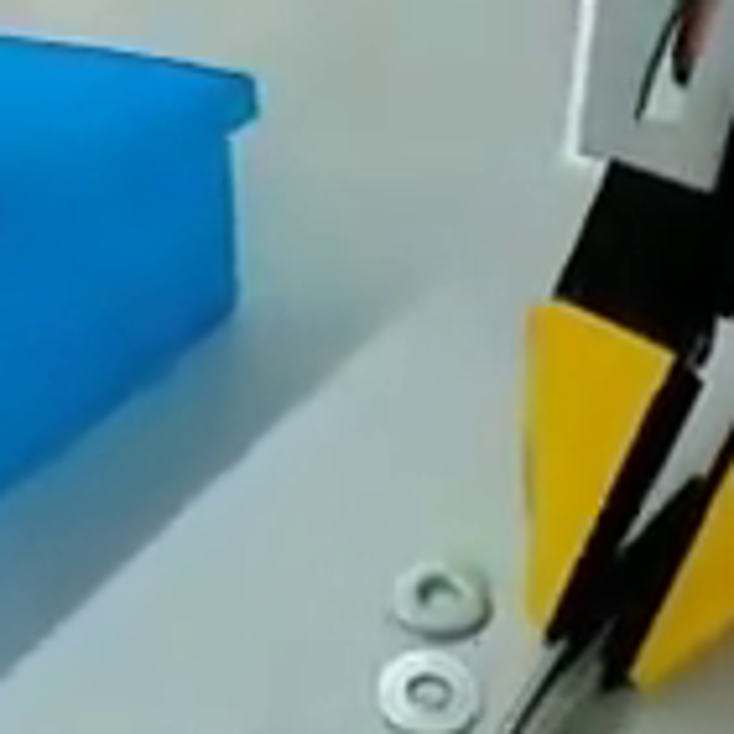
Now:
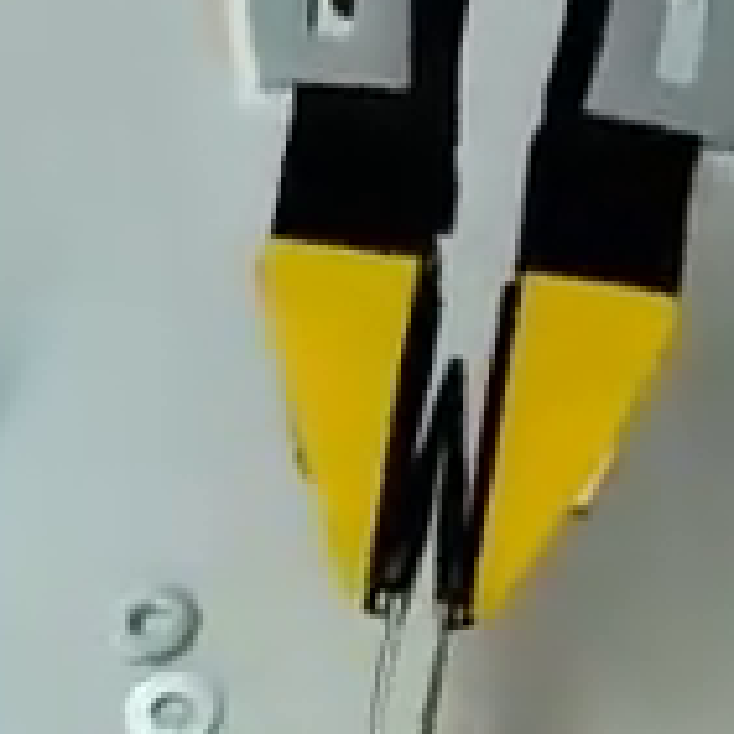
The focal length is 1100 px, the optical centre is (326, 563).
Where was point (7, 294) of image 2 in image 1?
[391, 243]
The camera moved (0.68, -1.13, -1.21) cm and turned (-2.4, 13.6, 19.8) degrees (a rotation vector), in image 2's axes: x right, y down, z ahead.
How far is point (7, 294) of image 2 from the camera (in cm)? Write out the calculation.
In image 1: (391, 243)
Lens distortion: too large to triangulate
Depth: about 26.1 cm
